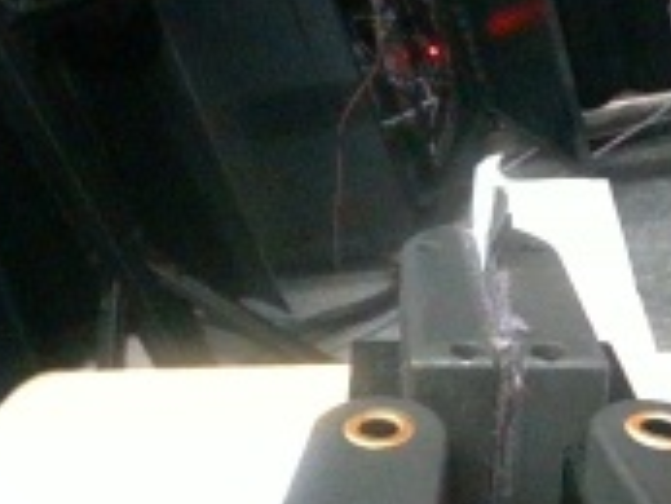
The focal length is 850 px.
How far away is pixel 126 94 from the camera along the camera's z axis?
1.503 m

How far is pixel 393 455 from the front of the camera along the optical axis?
70 mm

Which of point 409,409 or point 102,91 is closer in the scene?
point 409,409

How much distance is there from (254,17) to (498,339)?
157.1 cm

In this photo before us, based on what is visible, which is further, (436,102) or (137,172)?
(436,102)

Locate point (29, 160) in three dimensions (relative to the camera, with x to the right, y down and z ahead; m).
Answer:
(-0.521, -0.156, 1.475)

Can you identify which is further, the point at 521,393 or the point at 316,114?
the point at 316,114

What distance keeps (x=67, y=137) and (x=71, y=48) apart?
16.6 cm

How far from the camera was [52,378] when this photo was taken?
0.608 meters

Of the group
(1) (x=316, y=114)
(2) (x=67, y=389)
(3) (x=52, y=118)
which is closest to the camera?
(2) (x=67, y=389)

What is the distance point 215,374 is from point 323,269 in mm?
1297

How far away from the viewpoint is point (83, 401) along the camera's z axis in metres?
0.558

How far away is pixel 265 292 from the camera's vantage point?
5.400ft

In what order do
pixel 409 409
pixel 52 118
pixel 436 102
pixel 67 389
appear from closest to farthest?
pixel 409 409 < pixel 67 389 < pixel 52 118 < pixel 436 102

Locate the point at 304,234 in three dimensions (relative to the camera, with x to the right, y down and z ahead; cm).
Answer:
(-6.2, -3.6, 178.8)

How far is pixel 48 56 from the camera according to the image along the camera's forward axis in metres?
1.422

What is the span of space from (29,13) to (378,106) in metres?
0.654

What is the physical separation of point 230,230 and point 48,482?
1112 mm

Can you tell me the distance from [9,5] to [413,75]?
832 mm

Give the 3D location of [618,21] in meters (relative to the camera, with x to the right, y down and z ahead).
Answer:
(0.684, -0.557, 1.997)

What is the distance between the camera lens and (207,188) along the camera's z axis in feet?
5.095

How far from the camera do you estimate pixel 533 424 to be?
81 mm

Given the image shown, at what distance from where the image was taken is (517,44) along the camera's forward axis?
1.875m
